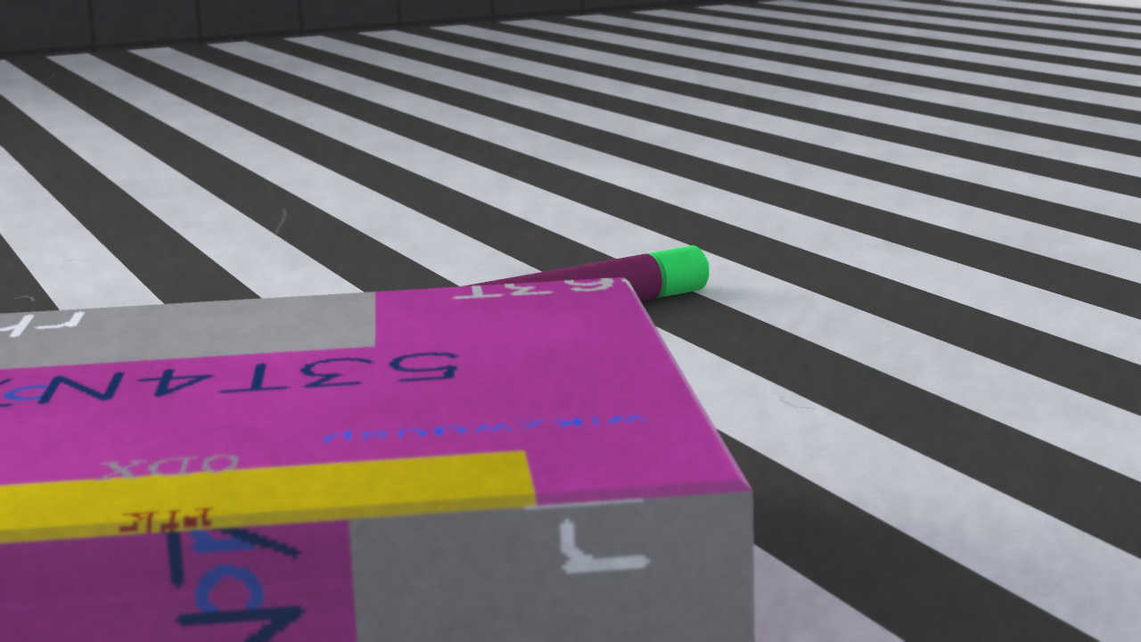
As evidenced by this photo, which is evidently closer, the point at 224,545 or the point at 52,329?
the point at 224,545

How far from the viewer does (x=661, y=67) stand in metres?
0.67

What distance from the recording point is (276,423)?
173 millimetres

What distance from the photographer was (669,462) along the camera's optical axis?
6.22 inches

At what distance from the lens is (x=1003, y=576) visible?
0.20m

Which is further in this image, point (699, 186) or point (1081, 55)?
point (1081, 55)

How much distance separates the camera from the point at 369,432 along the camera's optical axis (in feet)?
0.56

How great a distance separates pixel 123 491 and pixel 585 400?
4.5 cm

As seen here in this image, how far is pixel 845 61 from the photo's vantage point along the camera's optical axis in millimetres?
664

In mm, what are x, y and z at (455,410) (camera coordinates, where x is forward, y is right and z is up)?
(175, -11, -8)

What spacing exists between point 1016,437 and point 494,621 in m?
0.11

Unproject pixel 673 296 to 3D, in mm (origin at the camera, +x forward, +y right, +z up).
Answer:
(329, 18, 4)

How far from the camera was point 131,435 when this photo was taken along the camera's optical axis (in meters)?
0.17

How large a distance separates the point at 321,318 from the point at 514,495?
66 mm

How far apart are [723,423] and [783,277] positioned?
89mm

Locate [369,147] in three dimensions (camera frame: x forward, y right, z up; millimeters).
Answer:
(510, -55, 48)

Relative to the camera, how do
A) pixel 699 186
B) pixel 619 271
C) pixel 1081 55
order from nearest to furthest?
1. pixel 619 271
2. pixel 699 186
3. pixel 1081 55

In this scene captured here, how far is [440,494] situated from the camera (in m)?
0.15

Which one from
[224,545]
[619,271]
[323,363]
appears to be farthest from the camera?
[619,271]

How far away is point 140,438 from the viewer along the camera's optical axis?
0.558 ft

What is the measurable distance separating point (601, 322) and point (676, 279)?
12.1 cm

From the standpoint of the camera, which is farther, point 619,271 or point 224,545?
point 619,271
